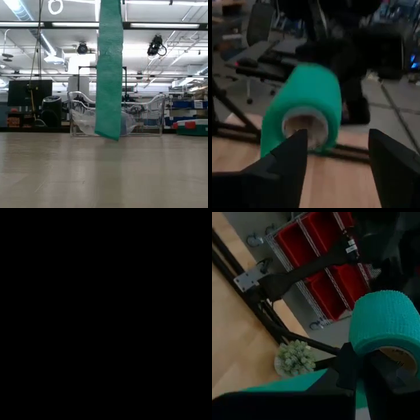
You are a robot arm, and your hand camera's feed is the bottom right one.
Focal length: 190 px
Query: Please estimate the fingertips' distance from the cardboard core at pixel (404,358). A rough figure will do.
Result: Approximately 27 mm.
